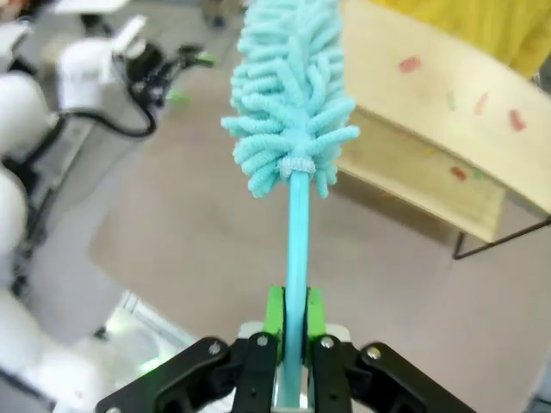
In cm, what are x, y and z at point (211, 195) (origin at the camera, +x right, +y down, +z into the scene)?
(-13.4, -4.3, 73.1)

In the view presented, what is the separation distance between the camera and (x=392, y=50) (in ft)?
1.120

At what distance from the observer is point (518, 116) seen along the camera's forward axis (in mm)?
280

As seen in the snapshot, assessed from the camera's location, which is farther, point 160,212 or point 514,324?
point 160,212

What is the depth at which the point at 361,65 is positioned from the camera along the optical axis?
0.346 m

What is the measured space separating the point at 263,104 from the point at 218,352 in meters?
0.104

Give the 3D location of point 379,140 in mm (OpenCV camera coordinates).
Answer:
(191, -127, 510)

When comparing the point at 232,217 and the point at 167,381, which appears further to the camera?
the point at 232,217

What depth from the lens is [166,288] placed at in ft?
2.307

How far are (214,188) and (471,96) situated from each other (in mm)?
572

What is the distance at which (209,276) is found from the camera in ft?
2.232

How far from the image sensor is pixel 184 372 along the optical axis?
8.6cm

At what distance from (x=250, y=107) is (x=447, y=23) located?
62.0 centimetres

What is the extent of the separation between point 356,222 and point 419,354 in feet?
0.999

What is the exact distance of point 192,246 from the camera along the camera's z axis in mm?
712

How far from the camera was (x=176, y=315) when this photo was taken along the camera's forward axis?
681 mm

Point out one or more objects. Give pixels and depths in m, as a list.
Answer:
- duster (288, 95): 0.136 m

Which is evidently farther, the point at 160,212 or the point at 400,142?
the point at 160,212
